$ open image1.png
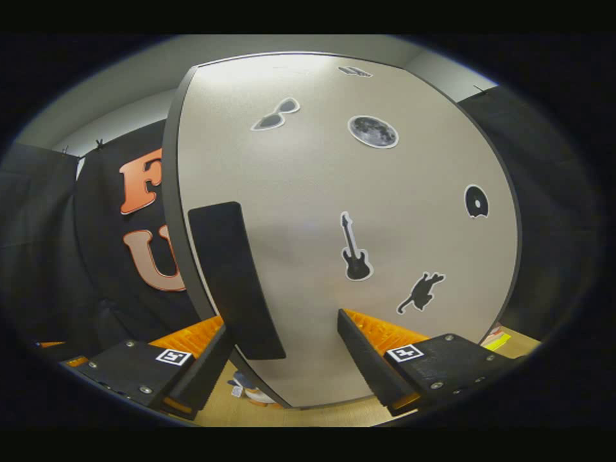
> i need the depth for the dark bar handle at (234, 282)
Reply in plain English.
Roughly 103 mm.
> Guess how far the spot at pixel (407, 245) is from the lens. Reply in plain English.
It's roughly 150 mm from the lens.
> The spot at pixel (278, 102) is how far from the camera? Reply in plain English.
The depth is 139 mm.
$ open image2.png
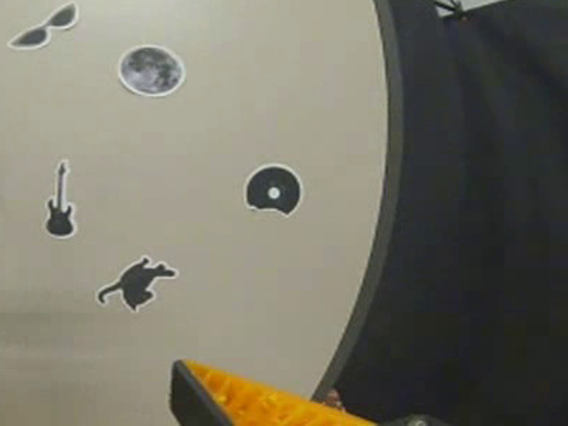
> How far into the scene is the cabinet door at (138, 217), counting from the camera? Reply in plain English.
228 mm, roughly.
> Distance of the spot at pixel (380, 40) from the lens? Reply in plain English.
Looks like 307 mm.
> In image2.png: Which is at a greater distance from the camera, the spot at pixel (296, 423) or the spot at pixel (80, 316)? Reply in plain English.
I think the spot at pixel (80, 316).
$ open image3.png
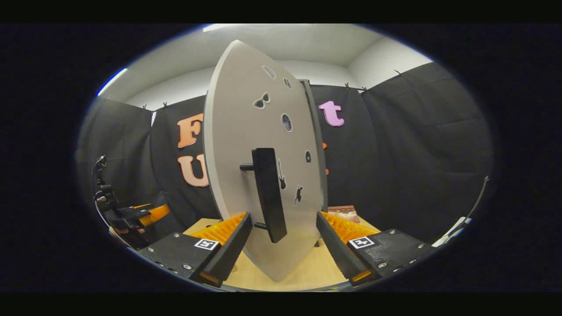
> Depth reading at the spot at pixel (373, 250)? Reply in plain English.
Roughly 43 mm.
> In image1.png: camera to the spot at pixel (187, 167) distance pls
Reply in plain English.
Close to 131 mm.
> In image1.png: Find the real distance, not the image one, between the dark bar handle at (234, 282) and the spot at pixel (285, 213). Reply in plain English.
About 64 mm apart.
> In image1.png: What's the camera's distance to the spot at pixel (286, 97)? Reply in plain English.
Around 140 mm.
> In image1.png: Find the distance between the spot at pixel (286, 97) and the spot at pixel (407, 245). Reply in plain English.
Around 171 mm, point to point.
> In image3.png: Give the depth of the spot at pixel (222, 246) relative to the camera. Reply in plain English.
Estimated at 62 mm.
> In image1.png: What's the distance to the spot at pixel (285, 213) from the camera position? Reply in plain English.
The depth is 141 mm.
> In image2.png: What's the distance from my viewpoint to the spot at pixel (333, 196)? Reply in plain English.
The camera is 281 mm from the spot at pixel (333, 196).
